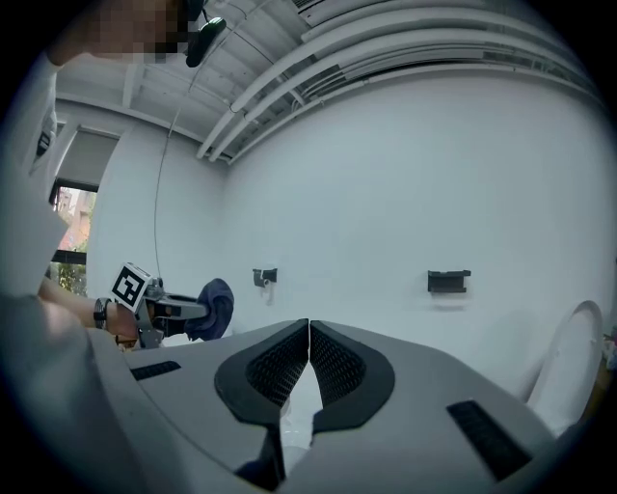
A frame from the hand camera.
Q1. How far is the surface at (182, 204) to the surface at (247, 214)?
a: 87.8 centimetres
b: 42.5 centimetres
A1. a

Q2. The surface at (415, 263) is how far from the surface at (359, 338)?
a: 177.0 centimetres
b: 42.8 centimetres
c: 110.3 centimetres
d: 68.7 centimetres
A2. d

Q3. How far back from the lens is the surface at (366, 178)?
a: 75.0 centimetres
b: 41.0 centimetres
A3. a

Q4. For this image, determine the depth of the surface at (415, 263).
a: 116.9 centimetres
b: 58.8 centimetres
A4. b

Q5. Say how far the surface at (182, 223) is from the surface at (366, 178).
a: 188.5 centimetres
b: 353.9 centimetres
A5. a

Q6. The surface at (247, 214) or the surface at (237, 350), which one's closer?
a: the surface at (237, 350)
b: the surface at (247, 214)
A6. a

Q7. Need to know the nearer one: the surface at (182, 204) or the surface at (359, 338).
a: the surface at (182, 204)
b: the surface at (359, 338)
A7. b

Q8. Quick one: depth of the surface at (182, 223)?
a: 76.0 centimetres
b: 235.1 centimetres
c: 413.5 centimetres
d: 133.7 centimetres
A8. d

